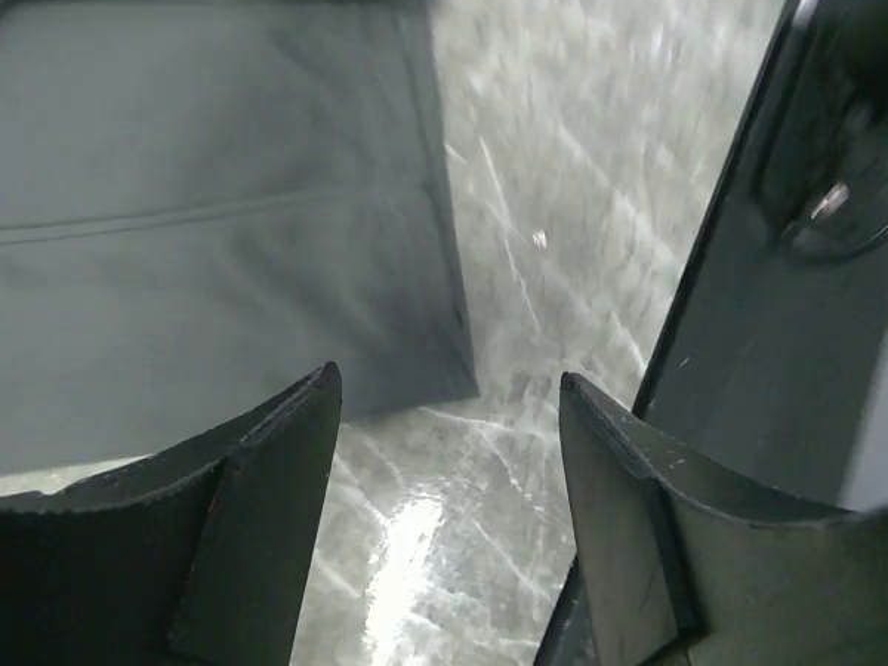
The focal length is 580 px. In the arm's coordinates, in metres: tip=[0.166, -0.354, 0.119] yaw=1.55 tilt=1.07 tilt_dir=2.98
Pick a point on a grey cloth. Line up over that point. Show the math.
Grey cloth: at (228, 218)
Spot straight below the gripper: (400, 395)
Offset right in the image ≈ -0.073 m
Offset up in the image ≈ 0.070 m
Image right, in the arm's axes = (cos(yaw), sin(yaw)) = (cos(1.55), sin(1.55)) = (0.021, 1.000)
Image up, in the arm's axes = (-sin(yaw), cos(yaw)) = (-1.000, 0.021)
Move = offset right × image right + offset up × image up = -0.073 × (0.021, 1.000) + 0.070 × (-1.000, 0.021) = (-0.072, -0.072) m
Target = tip + move = (0.166, -0.354) + (-0.072, -0.072) = (0.094, -0.426) m
Distance to move = √((-0.072)² + (-0.072)²) = 0.102 m
Lined up already (within 0.02 m)? 0.102 ≥ 0.02, so no
